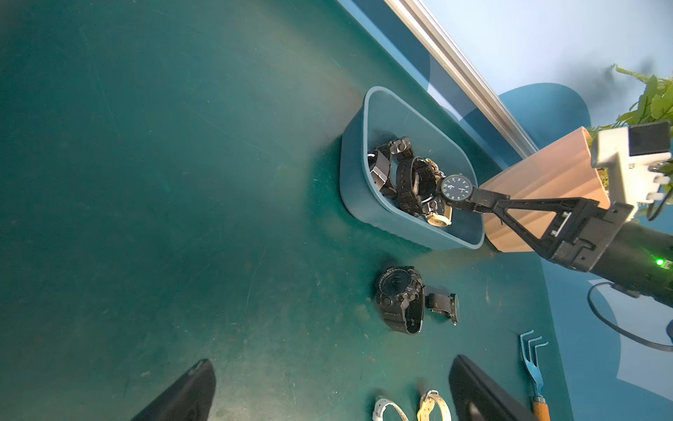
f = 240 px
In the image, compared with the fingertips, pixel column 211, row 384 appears lower.
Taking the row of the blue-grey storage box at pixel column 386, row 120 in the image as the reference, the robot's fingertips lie below it.
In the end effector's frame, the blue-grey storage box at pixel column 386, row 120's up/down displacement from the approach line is 2.2 in up.
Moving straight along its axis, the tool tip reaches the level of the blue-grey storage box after 11.4 in.
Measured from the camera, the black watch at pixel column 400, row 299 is 9.9 in away.
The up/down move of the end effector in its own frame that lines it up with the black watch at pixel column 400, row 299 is 3.8 in down.
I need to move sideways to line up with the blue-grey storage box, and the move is 2.9 in to the right.
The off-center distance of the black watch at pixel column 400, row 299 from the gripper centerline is 2.8 in to the right.
